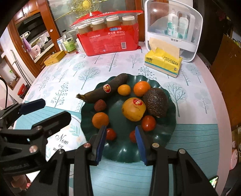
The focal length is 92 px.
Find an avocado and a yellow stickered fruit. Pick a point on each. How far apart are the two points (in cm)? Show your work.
Avocado: at (155, 102), depth ~ 18.5 cm
Yellow stickered fruit: at (133, 109), depth ~ 18.0 cm
Offset across the image ~ 5.1 cm
Depth offset = 18.5 - 18.0 = 0.5 cm
Distance = sqrt(offset across the image**2 + depth offset**2) = sqrt(5.1**2 + 0.5**2) = 5.1 cm
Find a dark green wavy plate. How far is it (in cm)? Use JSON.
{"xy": [170, 128], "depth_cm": 17.9}
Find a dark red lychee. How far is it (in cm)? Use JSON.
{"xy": [99, 105], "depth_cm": 22.6}
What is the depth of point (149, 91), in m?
0.201
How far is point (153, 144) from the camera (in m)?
0.078
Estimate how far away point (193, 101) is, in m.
0.227
